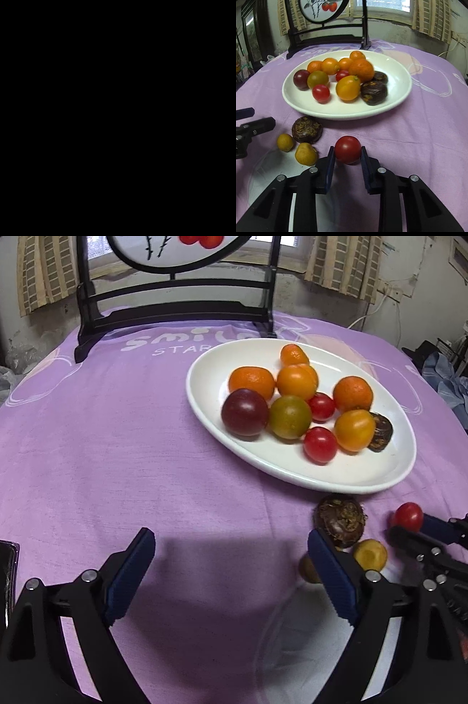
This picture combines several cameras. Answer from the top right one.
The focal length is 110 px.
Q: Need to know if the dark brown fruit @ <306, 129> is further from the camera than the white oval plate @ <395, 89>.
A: No
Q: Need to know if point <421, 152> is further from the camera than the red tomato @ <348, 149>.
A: Yes
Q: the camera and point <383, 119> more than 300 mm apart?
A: No
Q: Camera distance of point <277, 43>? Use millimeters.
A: 1006 mm
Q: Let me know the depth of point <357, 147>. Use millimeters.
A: 103 mm
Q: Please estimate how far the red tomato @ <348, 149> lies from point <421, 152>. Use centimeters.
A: 10 cm
